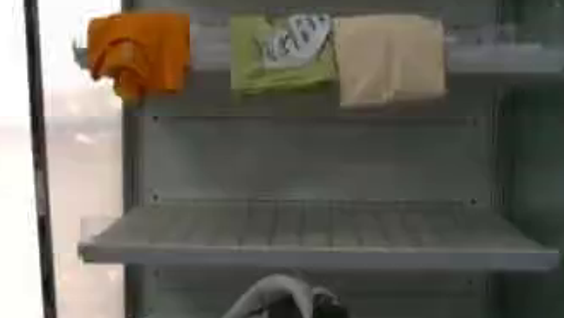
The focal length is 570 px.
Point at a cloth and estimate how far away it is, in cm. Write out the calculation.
Position in the image: (390, 45)
Edges: (339, 63), (443, 55)
Apparent size = sqrt((443 - 339)**2 + (63 - 55)**2) = 104 px
Physical size ~ 18.4 cm
Distance = focal length * physical size / apparent size = 570 * 18.4 / 104 = 100.8 cm
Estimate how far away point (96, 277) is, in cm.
170.5
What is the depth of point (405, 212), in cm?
132.2
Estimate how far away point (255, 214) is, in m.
1.30
